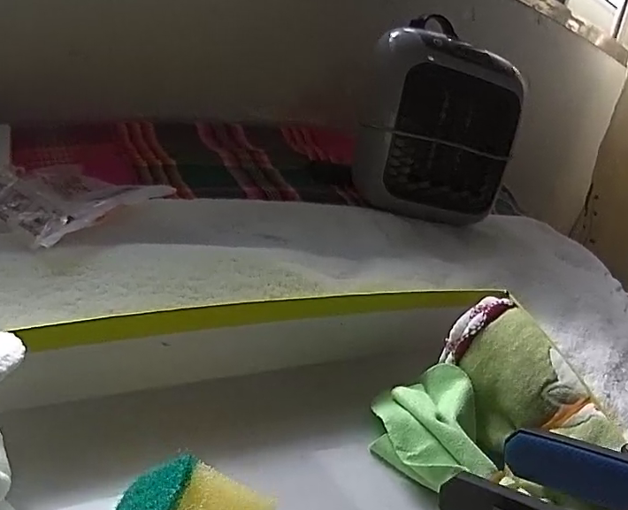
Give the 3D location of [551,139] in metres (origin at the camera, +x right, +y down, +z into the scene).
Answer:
(0.304, -0.158, 0.636)

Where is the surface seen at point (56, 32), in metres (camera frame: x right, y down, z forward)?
(-0.174, -0.178, 0.355)

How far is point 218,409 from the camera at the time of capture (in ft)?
0.589

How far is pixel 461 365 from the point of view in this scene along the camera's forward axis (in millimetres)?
206

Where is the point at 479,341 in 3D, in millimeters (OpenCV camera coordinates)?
(64, 29, 201)

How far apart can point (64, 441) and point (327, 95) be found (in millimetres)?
410

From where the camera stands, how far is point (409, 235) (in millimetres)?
361

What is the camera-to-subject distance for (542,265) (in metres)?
0.383

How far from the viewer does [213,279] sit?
9.43 inches

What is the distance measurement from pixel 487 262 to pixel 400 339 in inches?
6.07

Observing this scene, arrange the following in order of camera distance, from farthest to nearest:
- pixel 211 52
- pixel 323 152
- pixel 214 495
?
pixel 323 152, pixel 211 52, pixel 214 495

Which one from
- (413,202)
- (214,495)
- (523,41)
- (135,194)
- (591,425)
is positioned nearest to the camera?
(214,495)

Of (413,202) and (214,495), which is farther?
(413,202)

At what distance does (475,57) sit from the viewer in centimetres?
34.5

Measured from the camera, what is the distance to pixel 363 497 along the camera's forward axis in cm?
16.9

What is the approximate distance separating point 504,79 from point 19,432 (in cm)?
35.6

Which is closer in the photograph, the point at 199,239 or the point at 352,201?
the point at 199,239

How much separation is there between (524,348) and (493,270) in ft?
0.517

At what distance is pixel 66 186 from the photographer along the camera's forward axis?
28.3 cm

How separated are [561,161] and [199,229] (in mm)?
555

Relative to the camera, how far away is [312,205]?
0.356m

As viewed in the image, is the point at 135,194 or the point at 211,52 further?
the point at 211,52
